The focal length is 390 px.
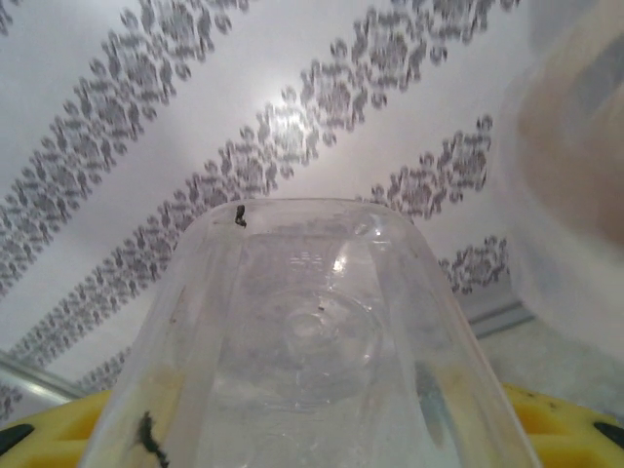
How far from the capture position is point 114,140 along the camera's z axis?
40.2cm

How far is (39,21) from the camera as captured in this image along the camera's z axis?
0.33 metres

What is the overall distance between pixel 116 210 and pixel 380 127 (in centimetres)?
32.8

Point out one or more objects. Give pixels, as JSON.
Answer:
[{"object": "clear bottle", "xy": [312, 351]}]

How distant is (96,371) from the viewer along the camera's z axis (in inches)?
29.39

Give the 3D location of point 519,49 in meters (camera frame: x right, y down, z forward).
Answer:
(0.166, -0.151, 0.304)

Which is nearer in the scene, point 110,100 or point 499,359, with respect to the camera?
point 110,100

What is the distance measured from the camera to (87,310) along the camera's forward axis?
0.61 metres

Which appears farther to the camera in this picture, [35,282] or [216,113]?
[35,282]

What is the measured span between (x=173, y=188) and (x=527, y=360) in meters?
0.44

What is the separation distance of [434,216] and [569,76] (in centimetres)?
20.6

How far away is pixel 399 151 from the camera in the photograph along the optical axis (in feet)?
1.23

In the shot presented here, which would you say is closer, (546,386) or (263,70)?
(263,70)

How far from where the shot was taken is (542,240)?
14.6 cm

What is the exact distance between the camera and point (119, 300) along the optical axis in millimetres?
585

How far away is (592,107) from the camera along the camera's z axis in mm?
238

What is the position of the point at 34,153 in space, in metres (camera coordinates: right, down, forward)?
(-0.310, -0.094, 0.423)

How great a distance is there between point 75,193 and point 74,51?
0.17 m
